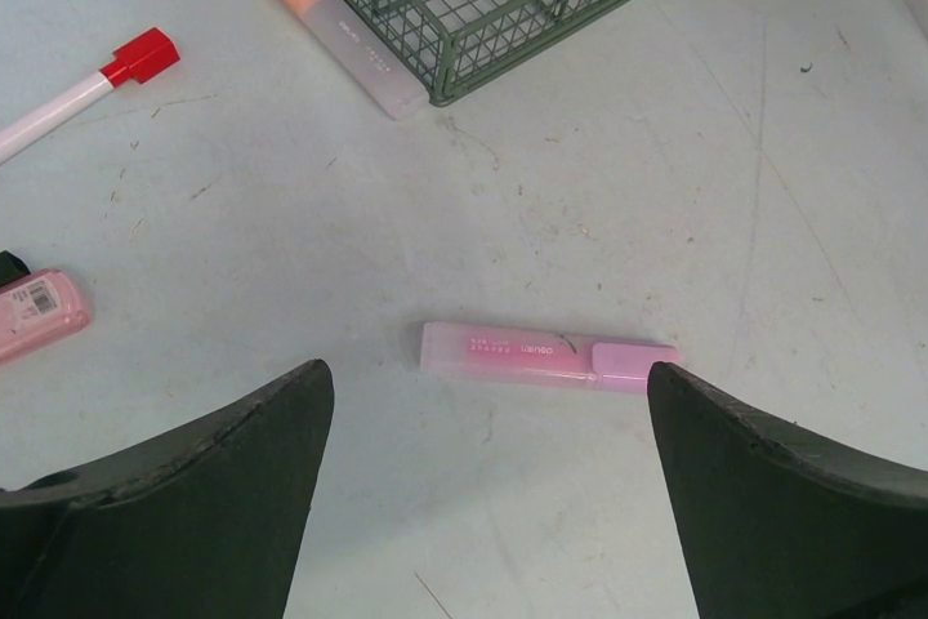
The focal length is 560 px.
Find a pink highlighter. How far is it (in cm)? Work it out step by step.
Pixel: (468, 351)
Opposite edges: (547, 384), (552, 333)
Apparent span = sqrt((552 - 547)^2 + (384 - 333)^2) = 51 px
Physical span ≈ 2.3 cm
Depth = focal length * physical span / apparent span = 560 * 2.3 / 51 = 25.3 cm
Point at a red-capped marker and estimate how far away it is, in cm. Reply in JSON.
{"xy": [146, 54], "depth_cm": 25.5}
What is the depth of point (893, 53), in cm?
37.0
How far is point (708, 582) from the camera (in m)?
0.109
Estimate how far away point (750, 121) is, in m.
0.325
